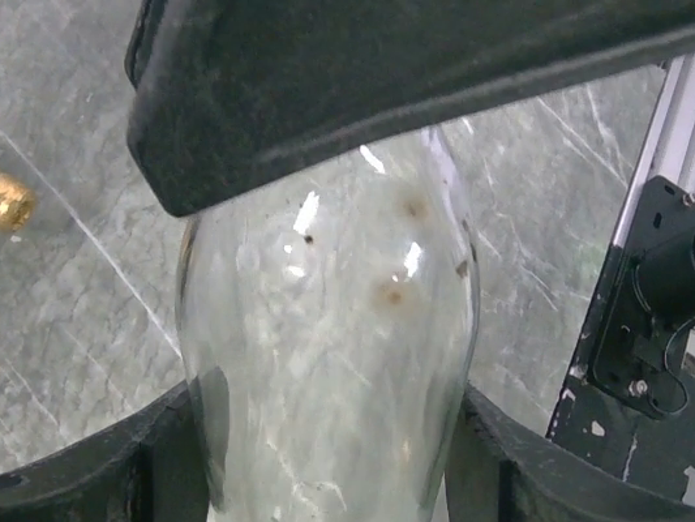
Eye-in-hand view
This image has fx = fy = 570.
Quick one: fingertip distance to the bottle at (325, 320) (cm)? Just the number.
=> 4.7
